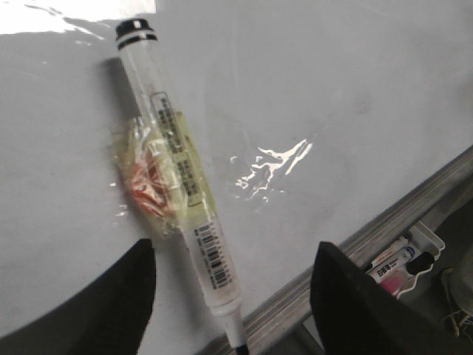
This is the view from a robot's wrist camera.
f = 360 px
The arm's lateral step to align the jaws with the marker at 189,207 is 2 centimeters left.
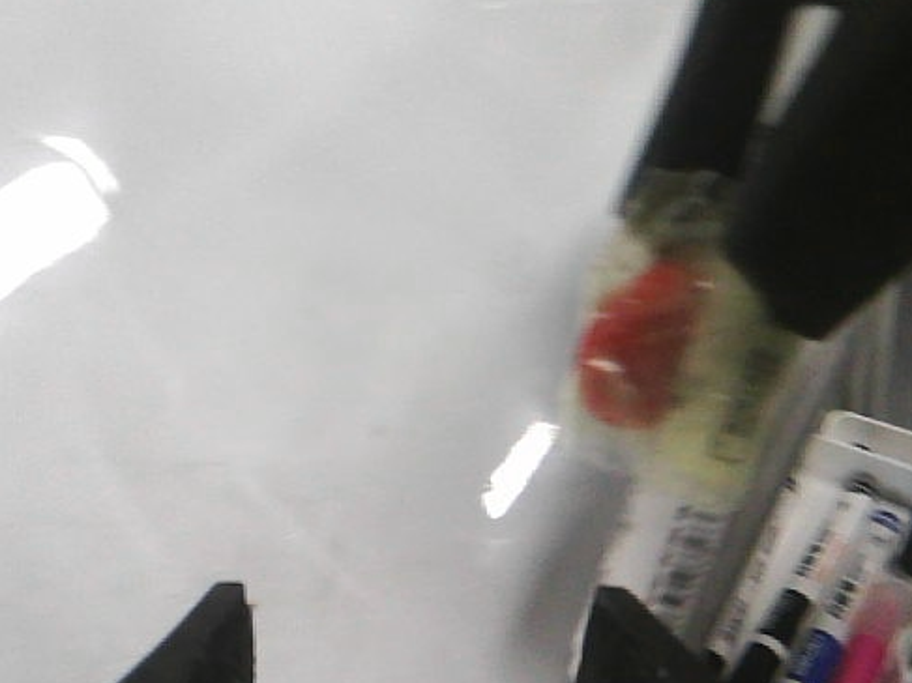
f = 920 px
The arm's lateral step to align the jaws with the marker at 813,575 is 19 centimeters right.
